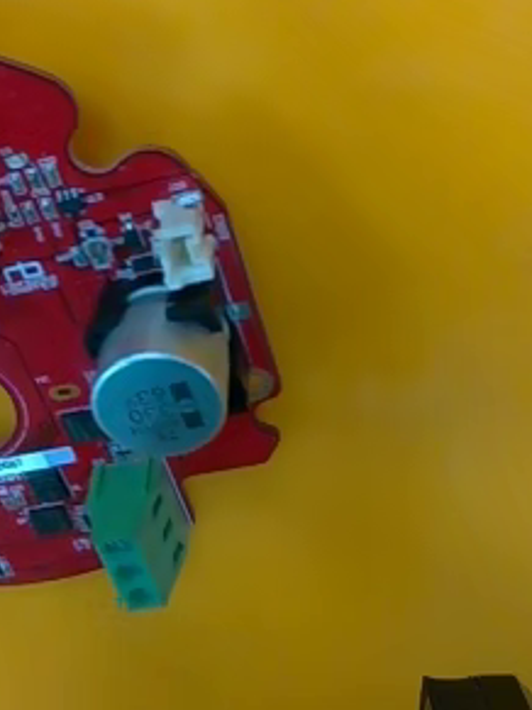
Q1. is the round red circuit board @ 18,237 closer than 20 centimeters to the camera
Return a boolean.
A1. true

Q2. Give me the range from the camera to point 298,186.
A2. 12.4 centimeters

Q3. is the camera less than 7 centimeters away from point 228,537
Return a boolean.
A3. false

